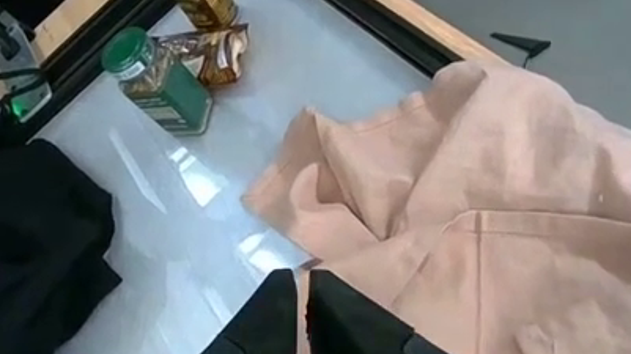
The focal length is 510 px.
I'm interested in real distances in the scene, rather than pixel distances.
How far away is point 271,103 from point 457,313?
9.81 inches

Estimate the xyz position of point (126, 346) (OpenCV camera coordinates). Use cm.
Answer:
(-15.8, 14.2, 40.6)

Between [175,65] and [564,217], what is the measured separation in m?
0.31

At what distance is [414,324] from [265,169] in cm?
19.1

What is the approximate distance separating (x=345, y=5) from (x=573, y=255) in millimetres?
292

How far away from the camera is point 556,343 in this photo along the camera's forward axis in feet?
0.94

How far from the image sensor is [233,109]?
19.02 inches

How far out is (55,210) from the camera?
41.1cm

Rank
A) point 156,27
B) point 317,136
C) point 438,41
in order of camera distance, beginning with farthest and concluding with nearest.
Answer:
point 156,27 > point 438,41 > point 317,136

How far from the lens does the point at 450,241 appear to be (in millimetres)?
334

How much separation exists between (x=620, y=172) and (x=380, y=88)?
185 mm

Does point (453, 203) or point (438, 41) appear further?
point (438, 41)

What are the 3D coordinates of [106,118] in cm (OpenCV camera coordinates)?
(-23.0, -6.4, 54.4)

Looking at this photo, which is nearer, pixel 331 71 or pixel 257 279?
pixel 257 279

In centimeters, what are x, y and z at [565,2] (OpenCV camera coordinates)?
(63.8, -44.8, 142.2)

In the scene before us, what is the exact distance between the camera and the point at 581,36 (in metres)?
1.36

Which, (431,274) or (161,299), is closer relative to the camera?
(431,274)

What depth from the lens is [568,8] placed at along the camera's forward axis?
1.41m

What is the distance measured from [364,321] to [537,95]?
32.6 cm

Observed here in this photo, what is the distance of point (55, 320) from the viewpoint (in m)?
0.40

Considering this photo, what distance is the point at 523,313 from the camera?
12.28 inches

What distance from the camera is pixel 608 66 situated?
1306 millimetres

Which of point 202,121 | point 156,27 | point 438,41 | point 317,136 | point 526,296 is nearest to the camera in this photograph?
point 526,296
